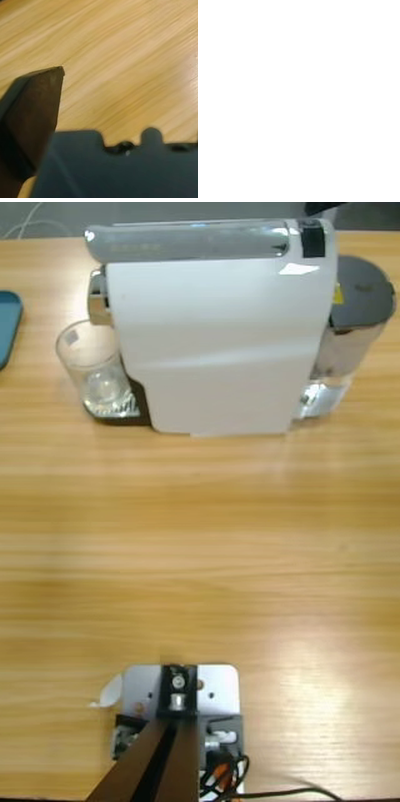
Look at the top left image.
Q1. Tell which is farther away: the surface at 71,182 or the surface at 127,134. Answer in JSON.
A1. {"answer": "surface at 127,134"}

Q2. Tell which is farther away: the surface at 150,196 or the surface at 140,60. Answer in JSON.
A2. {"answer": "surface at 140,60"}

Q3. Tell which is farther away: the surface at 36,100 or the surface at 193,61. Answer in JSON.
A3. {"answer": "surface at 193,61"}

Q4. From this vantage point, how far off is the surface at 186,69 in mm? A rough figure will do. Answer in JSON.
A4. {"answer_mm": 259}

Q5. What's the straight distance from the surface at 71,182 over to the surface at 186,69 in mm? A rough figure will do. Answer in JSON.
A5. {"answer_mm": 244}

